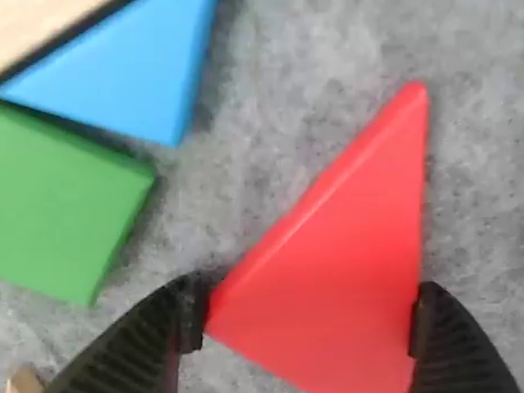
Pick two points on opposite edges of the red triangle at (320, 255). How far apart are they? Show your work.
Physical size: about 3.4 cm
Edges: (249, 251), (418, 262)
Size in pixels = sqrt((418 - 249)^2 + (262 - 251)^2) = 169 px
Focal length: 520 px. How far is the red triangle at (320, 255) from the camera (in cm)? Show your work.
Distance from the camera = focal length * physical size / size in pixels = 520 * 3.4 / 169 = 10.5 cm
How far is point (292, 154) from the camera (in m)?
0.102
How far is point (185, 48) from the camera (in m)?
0.086
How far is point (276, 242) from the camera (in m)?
0.101
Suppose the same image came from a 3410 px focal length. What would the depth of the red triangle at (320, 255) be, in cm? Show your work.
Distance from the camera = focal length * physical size / size in pixels = 3410 * 3.4 / 169 = 68.6 cm
